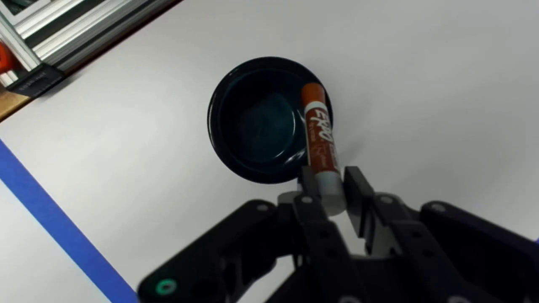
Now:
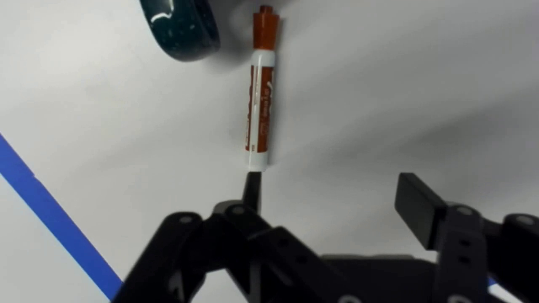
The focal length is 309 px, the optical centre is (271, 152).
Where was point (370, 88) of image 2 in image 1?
[372, 180]
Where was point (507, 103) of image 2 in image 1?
[457, 171]
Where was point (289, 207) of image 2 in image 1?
hidden
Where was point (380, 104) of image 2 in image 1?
[381, 188]
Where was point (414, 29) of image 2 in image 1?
[388, 139]
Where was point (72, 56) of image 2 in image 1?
[173, 201]
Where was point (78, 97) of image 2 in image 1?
[177, 229]
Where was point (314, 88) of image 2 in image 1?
hidden
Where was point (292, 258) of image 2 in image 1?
on the gripper
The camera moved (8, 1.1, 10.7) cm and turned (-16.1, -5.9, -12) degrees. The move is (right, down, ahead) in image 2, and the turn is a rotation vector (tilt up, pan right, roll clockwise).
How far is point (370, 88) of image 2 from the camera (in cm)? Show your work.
In image 1: (372, 180)
Lens distortion: small
Without the rotation = (372, 180) rotated by (16.1, 5.9, 12) degrees = (410, 117)
Shift in x = 410 - 370 = 40 px
Pixels from centre = 410 - 271 = 139 px
Depth = (focal length × move right - pixels from centre × move ahead) / shift = (309 × 8 - 139 × 10.7) / 40 = (2472 - 1487.3) / 40 = 984.7 / 40 = 24.6 cm
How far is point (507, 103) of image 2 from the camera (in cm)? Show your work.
In image 1: (457, 171)
Lens distortion: small
Without the rotation = (457, 171) rotated by (16.1, 5.9, 12) degrees = (505, 127)
Shift in y = 127 - 103 = 24 px
Pixels from centre = 127 - 152 = -25 px
Depth = (focal length × move down - pixels from centre × move ahead) / shift = (309 × 1.1 - (-25) × 10.7) / 24 = (339.9 - (-267.5)) / 24 = 607.4 / 24 = 25.3 cm
